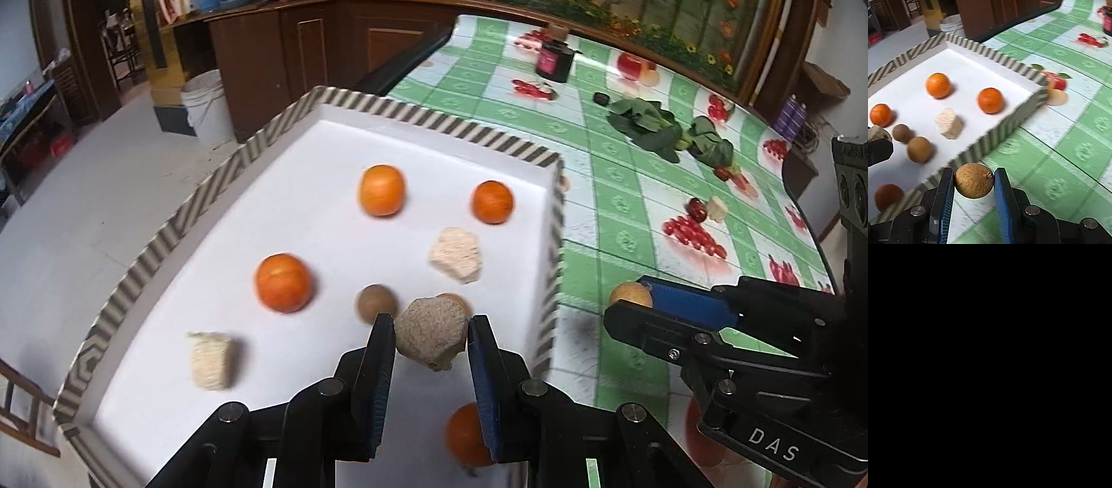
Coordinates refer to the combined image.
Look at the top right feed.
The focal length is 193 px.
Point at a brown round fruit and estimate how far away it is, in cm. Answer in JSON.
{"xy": [974, 181], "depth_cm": 11.2}
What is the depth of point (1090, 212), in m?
0.134
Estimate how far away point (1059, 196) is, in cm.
15.2
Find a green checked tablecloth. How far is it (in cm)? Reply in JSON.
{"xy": [1077, 153], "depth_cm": 17.4}
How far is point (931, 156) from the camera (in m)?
0.206
